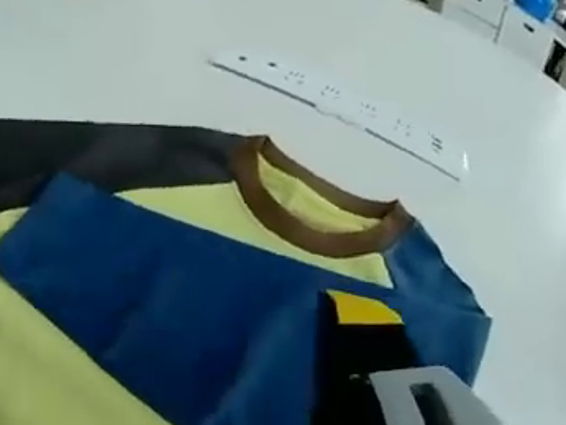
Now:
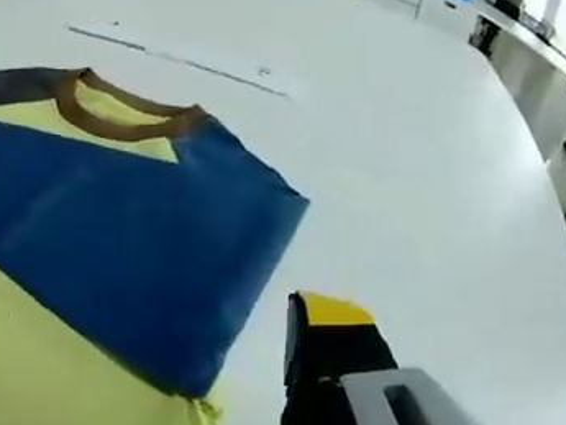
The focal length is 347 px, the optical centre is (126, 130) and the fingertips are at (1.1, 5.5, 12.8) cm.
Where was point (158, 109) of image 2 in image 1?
[359, 206]
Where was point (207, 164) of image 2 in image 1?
[417, 286]
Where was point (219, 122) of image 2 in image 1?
[421, 226]
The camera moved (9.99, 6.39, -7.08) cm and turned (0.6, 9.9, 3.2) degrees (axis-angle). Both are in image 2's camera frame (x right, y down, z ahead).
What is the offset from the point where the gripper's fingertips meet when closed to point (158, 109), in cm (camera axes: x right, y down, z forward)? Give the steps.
In image 1: (359, 206)
Lens distortion: too large to triangulate
Depth by eye ≈ 29.4 cm
Right of the camera = (x − centre x) × depth / focal length = (158 − 126) × 29.4 / 347 = 2.7 cm
Down from the camera = (y − centre y) × depth / focal length = (109 − 130) × 29.4 / 347 = -1.8 cm
From the fingertips = (right, down, depth) − fingertips = (2.7, -1.8, 29.4) − (1.1, 5.5, 12.8) = (1.6, -7.3, 16.6) cm
Between the fingers? no
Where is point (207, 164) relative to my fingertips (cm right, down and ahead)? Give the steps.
In image 1: (417, 286)
Lens distortion: too large to triangulate
Depth by eye ≈ 23.9 cm
Right of the camera = (x − centre x) × depth / focal length = (207 − 126) × 23.9 / 347 = 5.6 cm
Down from the camera = (y − centre y) × depth / focal length = (164 − 130) × 23.9 / 347 = 2.3 cm
From the fingertips = (right, down, depth) − fingertips = (5.6, 2.3, 23.9) − (1.1, 5.5, 12.8) = (4.5, -3.2, 11.1) cm
Between the fingers? no
